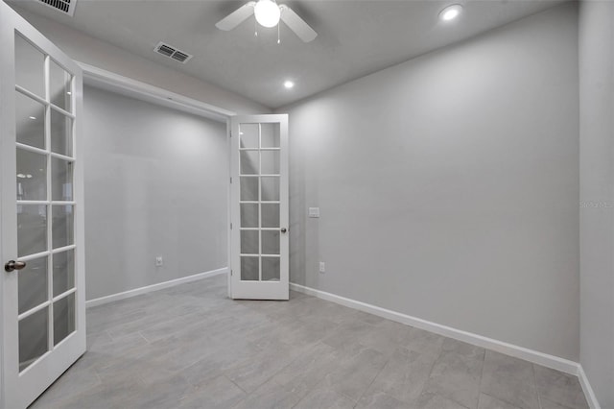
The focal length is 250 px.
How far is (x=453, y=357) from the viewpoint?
202 cm

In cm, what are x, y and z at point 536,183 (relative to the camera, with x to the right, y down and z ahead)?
(180, -16, 194)

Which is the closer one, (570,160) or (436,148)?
(570,160)

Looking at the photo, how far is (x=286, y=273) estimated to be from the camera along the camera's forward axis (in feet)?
10.6

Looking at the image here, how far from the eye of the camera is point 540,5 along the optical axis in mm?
1861

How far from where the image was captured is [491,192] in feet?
7.02

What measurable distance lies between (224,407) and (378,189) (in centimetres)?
232

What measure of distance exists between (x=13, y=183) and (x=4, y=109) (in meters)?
0.42

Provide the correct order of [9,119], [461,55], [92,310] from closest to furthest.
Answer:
1. [9,119]
2. [461,55]
3. [92,310]

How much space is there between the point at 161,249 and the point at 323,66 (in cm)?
339

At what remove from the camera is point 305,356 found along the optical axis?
6.66 feet

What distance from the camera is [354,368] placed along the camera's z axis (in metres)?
1.89

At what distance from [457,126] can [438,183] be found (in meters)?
0.55

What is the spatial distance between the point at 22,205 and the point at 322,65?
9.06 ft

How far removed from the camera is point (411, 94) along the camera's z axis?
2.58m

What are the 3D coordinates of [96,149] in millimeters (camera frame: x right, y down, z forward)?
(-2696, -706, 3186)

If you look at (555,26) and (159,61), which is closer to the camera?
(555,26)

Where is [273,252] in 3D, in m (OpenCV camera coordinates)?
(-0.44, 0.63, 3.29)

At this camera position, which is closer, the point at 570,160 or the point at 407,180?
the point at 570,160

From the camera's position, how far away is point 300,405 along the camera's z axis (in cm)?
153

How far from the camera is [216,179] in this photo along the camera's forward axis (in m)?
4.50

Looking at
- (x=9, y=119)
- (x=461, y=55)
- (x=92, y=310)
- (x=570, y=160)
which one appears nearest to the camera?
(x=9, y=119)

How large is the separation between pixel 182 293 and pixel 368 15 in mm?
3887
